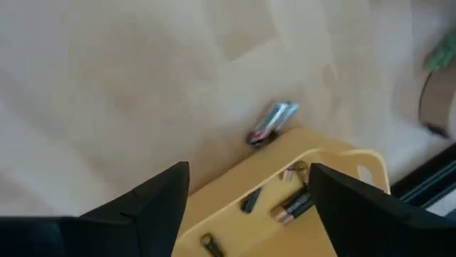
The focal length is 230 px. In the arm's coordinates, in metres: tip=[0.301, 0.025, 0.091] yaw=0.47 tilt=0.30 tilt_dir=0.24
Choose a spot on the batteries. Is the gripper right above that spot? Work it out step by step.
Batteries: at (271, 122)
Spot straight below the gripper: (208, 104)
Offset right in the picture ≈ 0.056 m
Offset up in the picture ≈ -0.020 m
Picture right, in the arm's axes = (cos(yaw), sin(yaw)) = (cos(0.47), sin(0.47)) = (0.892, 0.453)
Picture up, in the arm's axes = (-sin(yaw), cos(yaw)) = (-0.453, 0.892)
Move = offset right × picture right + offset up × picture up = 0.056 × (0.892, 0.453) + (-0.020) × (-0.453, 0.892) = (0.059, 0.008) m
New position = tip + move = (0.301, 0.025) + (0.059, 0.008) = (0.360, 0.033) m
Length of the move = √(0.059² + 0.008²) = 0.060 m
Lined up (within 0.02 m)? 0.060 ≥ 0.02, so no
